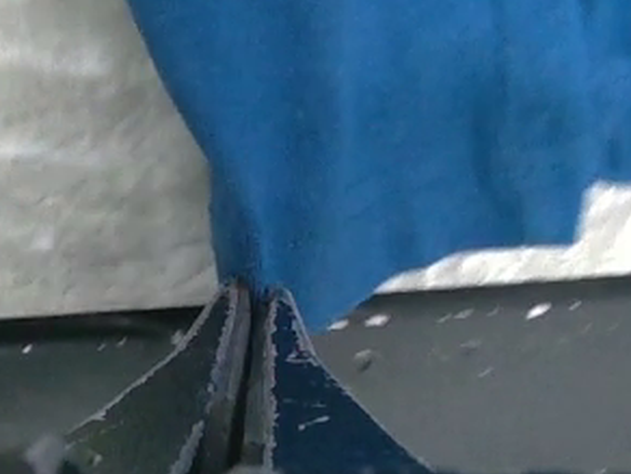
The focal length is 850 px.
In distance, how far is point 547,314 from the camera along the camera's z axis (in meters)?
0.241

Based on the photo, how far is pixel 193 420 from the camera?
3.41 inches

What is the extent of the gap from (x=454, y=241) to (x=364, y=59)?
0.055 meters

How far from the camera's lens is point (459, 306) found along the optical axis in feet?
0.741

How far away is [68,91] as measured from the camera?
15.9 centimetres

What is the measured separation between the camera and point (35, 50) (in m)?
0.153

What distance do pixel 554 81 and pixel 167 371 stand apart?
0.415ft

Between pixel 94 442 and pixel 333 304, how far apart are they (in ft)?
0.381

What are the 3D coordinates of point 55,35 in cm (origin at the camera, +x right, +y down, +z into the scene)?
(-4.8, -3.7, 15.4)

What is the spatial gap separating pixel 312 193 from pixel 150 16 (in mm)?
49

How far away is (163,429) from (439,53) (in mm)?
121

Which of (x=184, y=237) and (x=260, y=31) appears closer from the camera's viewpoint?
(x=260, y=31)

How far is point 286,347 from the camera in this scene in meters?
0.112

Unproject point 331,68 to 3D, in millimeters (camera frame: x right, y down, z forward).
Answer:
(3, -34, 169)

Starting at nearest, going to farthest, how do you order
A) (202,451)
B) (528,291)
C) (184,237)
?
(202,451) < (184,237) < (528,291)

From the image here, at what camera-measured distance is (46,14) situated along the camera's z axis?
0.151 metres

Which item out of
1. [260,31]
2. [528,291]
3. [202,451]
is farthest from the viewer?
[528,291]

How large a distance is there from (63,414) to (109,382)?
0.012 metres

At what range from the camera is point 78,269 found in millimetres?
175

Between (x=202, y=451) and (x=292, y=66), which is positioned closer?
(x=202, y=451)

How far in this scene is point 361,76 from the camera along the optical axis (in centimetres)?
17.4

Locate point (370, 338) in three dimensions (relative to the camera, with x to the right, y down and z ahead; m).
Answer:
(0.014, 0.025, 0.216)
